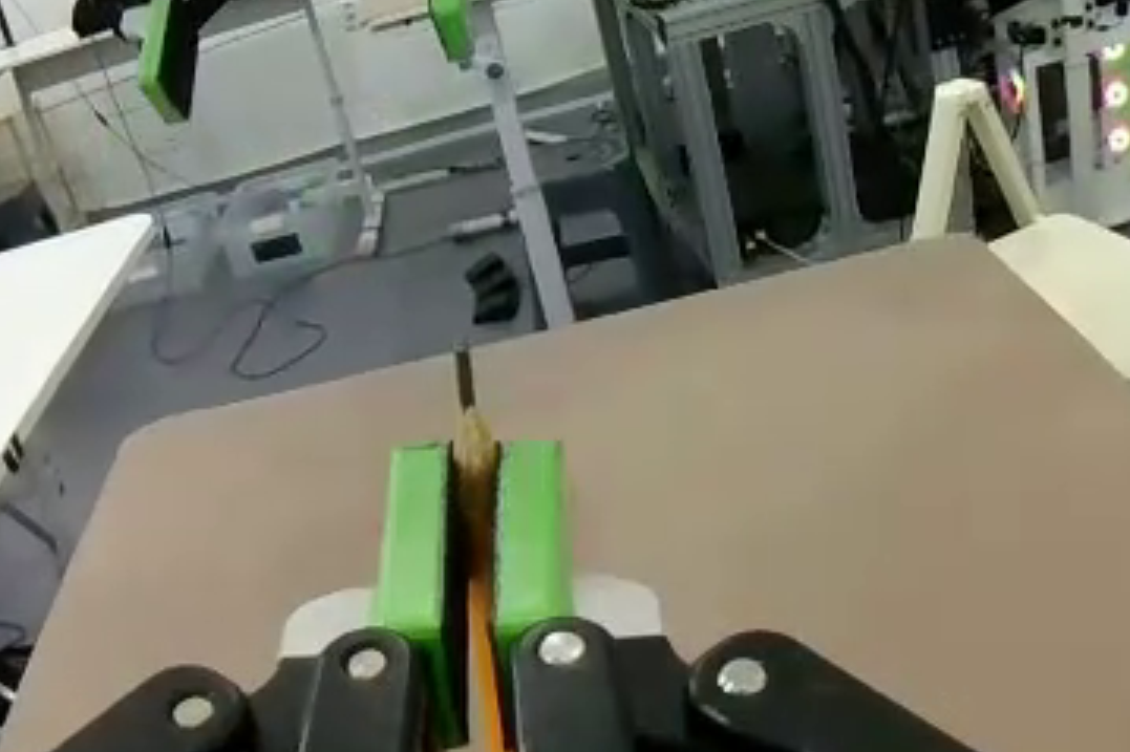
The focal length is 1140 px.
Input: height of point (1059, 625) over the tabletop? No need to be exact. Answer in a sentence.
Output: Its height is 0 cm.
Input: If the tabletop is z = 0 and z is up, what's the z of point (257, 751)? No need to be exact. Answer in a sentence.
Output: Its height is 27 cm.
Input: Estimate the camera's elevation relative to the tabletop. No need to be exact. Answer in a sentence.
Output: It's 35 cm up.
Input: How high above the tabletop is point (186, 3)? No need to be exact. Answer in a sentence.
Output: Its height is 31 cm.
